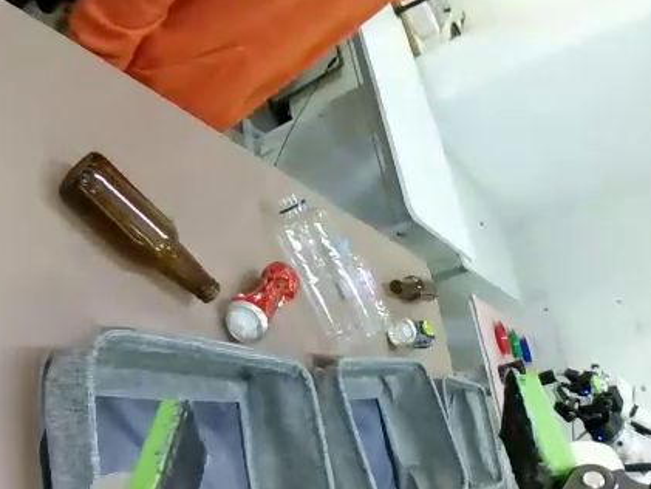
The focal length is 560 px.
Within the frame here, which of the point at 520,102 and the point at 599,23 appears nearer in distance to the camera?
the point at 599,23

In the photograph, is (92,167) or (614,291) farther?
(614,291)

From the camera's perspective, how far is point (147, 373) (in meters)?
0.488

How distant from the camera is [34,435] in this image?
372 mm

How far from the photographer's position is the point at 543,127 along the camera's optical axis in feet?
8.211

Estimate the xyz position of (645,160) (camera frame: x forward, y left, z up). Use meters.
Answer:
(3.009, -1.949, 0.519)

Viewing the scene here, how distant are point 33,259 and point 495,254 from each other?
244.7 cm

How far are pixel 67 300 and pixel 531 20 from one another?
6.914 feet

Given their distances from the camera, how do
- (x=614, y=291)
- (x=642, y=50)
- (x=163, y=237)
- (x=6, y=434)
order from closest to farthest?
1. (x=6, y=434)
2. (x=163, y=237)
3. (x=642, y=50)
4. (x=614, y=291)

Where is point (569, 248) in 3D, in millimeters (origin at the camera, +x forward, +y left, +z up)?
(3631, -1690, -24)

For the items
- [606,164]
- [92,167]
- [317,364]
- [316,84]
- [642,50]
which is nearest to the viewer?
[92,167]

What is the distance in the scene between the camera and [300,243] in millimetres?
847

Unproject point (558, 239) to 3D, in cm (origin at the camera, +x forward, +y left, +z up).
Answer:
(369.0, -163.2, 4.1)

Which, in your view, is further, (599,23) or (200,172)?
(599,23)

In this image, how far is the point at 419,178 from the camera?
1635 millimetres

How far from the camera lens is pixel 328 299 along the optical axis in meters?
0.857

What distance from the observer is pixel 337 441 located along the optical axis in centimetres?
61.2

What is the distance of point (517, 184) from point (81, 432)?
2.979 metres

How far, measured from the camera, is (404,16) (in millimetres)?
2510

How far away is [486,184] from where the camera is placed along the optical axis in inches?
116.25

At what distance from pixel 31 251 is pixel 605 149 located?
300.8 cm

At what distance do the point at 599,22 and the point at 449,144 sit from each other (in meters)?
0.905

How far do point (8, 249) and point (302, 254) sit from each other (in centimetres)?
48.3
